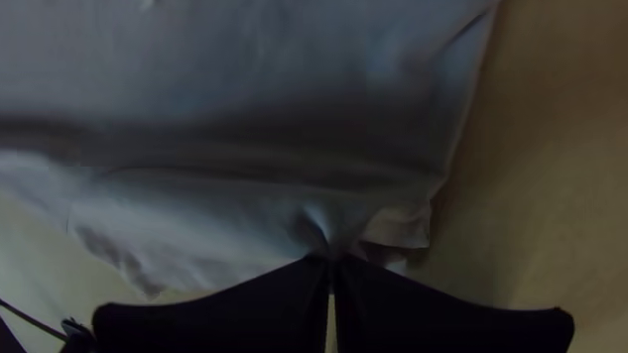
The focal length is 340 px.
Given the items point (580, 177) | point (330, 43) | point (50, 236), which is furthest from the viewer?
point (50, 236)

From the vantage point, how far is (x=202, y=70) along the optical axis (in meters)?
0.14

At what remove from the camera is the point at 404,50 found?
116 mm

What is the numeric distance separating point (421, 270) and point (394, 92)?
10.7 centimetres

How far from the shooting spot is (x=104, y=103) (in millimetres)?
146

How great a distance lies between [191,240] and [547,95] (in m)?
0.18

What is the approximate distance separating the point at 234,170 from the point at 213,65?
0.05 m

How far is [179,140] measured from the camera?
145mm

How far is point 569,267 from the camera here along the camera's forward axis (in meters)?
0.17

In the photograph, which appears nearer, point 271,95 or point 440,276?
point 271,95

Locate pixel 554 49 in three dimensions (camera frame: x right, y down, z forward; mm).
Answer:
(111, -59, 122)

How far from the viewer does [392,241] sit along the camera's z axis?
15.0cm

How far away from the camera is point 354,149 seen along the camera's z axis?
0.14m

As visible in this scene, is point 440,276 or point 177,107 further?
point 440,276

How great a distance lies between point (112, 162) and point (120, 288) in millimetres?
114

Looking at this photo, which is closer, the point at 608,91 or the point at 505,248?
the point at 608,91

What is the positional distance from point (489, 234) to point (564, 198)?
1.95 inches

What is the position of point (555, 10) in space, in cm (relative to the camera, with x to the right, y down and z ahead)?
(10.9, -7.6, 11.3)

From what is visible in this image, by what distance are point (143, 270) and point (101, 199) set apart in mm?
51

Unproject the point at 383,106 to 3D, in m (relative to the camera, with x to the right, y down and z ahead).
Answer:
(0.027, -0.027, 0.128)

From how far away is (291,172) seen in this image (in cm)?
14.0

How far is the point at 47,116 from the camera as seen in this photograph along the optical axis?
0.481ft

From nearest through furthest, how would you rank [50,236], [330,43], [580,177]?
1. [330,43]
2. [580,177]
3. [50,236]
